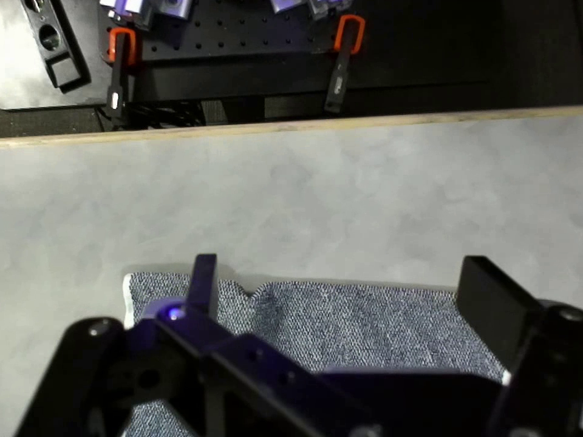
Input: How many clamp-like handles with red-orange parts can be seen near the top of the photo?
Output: There are two of them.
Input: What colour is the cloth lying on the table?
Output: Dark grey-blue with white flecks
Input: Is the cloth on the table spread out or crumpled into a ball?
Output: It is spread out, with a small wrinkle along its top edge.
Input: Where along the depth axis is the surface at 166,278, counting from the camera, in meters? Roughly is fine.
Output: About 0.46m.
